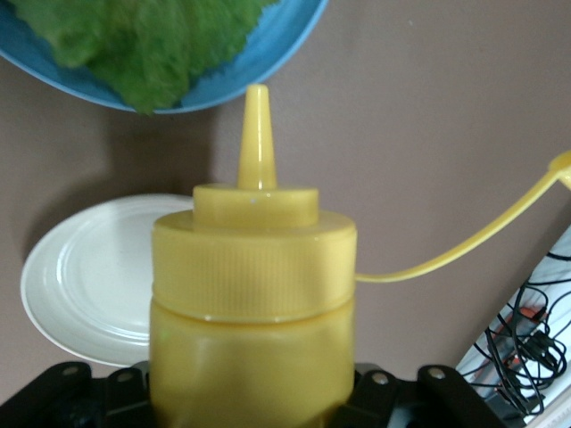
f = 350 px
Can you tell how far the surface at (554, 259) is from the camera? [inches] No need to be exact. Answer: 18 inches
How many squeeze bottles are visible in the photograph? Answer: One squeeze bottle.
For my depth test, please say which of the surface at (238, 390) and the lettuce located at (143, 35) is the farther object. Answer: The lettuce located at (143, 35)
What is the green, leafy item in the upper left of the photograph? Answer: It appears to be lettuce.
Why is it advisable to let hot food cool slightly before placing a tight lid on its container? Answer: Trapped steam condenses inside the container and can make the food soggy.
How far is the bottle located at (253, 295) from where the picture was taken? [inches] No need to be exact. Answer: 3 inches
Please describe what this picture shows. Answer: The picture shows a yellow bottle with a pointed nozzle between black gripper fingers, with a white plate, a blue dish of leafy greens and a tangle of dark cables in view.
